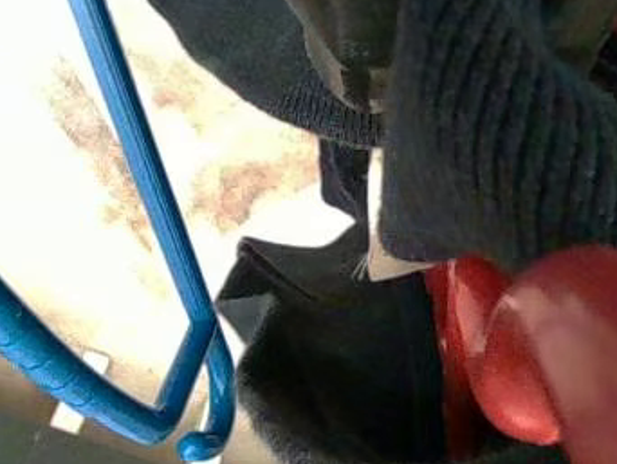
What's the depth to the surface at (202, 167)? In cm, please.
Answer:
92.1
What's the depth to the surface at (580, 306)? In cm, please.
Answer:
6.1
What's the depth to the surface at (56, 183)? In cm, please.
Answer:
95.8
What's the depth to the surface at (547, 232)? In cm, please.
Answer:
6.1
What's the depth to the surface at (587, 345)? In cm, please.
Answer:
5.9
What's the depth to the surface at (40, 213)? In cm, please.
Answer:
97.9
